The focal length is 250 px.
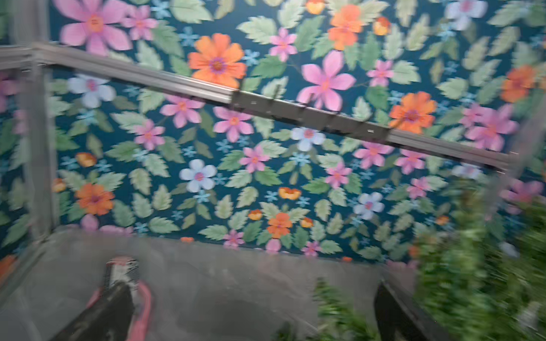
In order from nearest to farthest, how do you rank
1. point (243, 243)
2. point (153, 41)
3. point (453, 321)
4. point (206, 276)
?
point (453, 321) → point (153, 41) → point (206, 276) → point (243, 243)

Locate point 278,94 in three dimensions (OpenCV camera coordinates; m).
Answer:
(0.010, -0.169, 0.577)

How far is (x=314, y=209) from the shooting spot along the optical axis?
742 mm

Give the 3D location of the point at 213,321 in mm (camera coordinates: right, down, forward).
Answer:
(-123, 288, 525)

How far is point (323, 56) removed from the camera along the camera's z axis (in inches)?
21.92

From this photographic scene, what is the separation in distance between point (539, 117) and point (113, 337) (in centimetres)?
100.4

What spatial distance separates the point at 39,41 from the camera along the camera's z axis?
442 mm

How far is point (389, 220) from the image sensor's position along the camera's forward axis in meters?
0.813

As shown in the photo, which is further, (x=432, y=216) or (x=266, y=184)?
(x=432, y=216)

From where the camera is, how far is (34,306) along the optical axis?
0.440 m

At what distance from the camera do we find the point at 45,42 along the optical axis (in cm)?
44.8

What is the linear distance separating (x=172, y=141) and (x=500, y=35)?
2.652 feet

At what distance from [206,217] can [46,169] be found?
1.287 ft

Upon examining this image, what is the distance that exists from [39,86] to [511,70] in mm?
1095

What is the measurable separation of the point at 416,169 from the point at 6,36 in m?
0.974

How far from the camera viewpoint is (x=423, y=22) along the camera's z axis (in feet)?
1.821

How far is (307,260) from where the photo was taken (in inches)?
30.43

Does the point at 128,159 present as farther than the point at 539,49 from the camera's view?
No

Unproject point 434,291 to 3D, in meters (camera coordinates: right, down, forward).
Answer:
(0.298, 0.209, 0.496)

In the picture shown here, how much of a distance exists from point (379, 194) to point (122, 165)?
2.314ft

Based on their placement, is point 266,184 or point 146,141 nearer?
point 146,141

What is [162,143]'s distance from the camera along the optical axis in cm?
58.3

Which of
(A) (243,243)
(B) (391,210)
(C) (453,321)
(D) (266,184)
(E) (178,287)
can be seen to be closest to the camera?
(C) (453,321)
